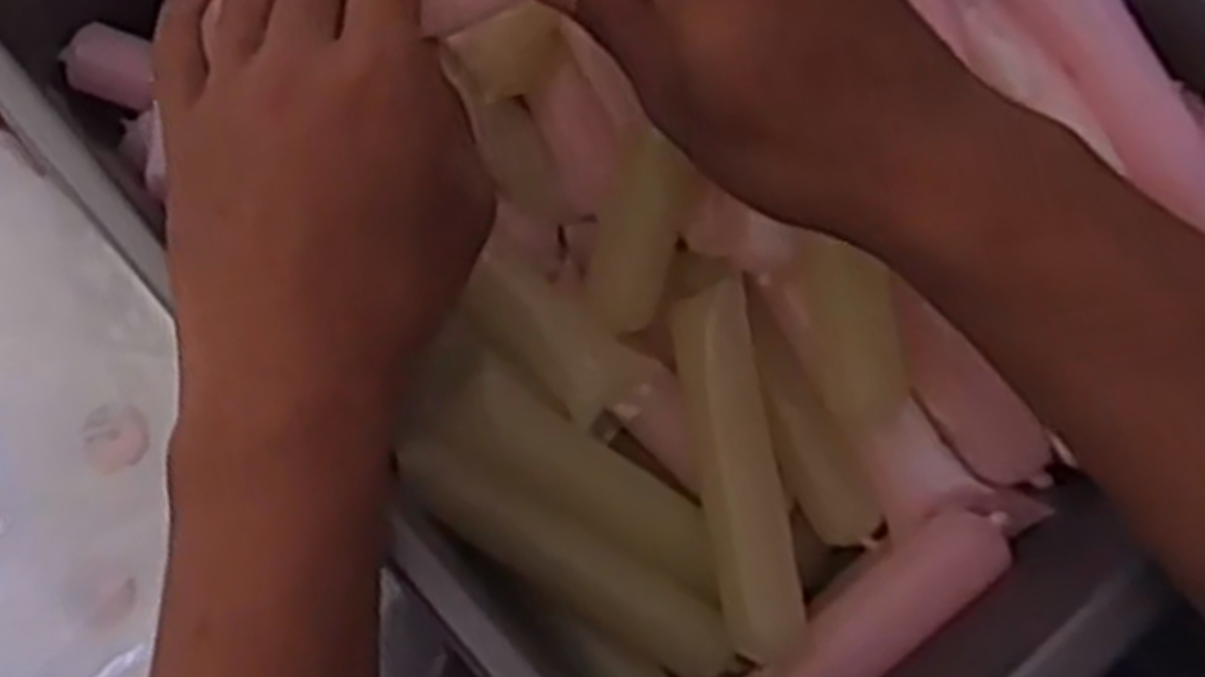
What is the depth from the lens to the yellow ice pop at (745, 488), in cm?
46.2
